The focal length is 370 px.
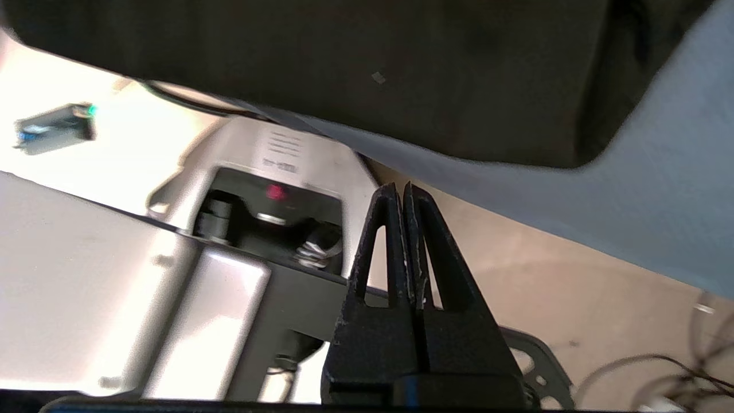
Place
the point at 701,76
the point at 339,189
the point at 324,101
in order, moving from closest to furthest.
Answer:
the point at 701,76
the point at 324,101
the point at 339,189

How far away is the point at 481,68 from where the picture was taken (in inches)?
8.89

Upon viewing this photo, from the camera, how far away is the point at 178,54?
32.8 cm

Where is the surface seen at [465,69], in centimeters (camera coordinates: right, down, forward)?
(6.1, -8.7, 23.1)

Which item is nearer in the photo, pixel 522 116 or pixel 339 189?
pixel 522 116

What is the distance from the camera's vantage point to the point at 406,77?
0.254 meters

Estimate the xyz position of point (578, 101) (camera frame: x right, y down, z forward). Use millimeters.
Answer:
(117, -59, 204)

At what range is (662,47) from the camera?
0.208 m

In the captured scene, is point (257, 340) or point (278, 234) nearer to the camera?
point (257, 340)

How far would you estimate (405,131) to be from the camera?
0.909 feet

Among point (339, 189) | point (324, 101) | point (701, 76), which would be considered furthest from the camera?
point (339, 189)

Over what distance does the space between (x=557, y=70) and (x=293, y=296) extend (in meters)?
0.226

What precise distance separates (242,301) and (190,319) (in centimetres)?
4.1

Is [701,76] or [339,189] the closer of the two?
[701,76]

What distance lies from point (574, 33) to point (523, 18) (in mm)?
28

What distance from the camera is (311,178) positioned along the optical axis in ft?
2.097

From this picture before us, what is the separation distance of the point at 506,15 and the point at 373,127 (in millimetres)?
119

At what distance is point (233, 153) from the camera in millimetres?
703

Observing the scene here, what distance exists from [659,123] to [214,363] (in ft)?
1.078

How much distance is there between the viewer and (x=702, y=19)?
0.671 feet

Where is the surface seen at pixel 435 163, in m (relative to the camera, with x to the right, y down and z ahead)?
(0.056, -0.037, 0.311)

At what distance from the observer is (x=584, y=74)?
197mm

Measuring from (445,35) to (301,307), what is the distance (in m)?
0.210
